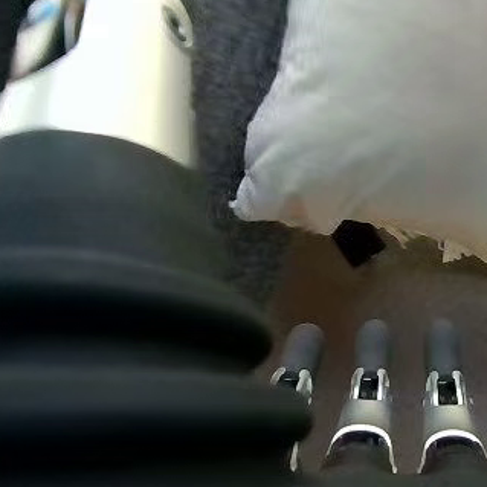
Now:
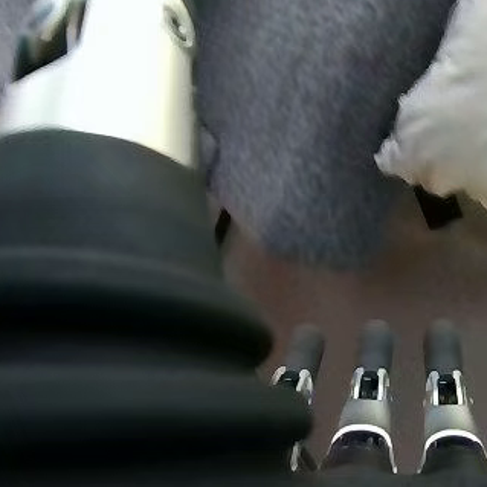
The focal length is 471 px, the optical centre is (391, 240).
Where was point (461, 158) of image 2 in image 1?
[339, 183]
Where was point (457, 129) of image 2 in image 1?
[323, 148]
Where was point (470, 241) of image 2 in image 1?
[400, 270]
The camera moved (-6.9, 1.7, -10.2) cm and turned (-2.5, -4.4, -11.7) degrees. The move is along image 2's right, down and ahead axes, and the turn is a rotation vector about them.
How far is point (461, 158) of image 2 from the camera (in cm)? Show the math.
Match in image 1: (339, 183)
Lens distortion: small
Without the rotation = (339, 183) rotated by (2.5, 4.4, 11.7) degrees = (390, 157)
Disparity in x = 390 - 461 = -71 px
Pixels from centre = 390 - 391 = -1 px
Depth = (focal length · move right - pixels from centre · move ahead) / disparity = (471 · (-6.9) - (-1) · (-10.2)) / (-71) = (-3249.9 - 10.2) / (-71) = -3260.1 / (-71) = 45.9 cm
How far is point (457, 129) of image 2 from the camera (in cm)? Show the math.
Match in image 1: (323, 148)
Lens distortion: small
Without the rotation = (323, 148) rotated by (2.5, 4.4, 11.7) degrees = (381, 119)
Disparity in x = 381 - 457 = -76 px
Pixels from centre = 381 - 391 = -10 px
Depth = (focal length · move right - pixels from centre · move ahead) / disparity = (471 · (-6.9) - (-10) · (-10.2)) / (-76) = (-3249.9 - 102) / (-76) = -3351.9 / (-76) = 44.1 cm
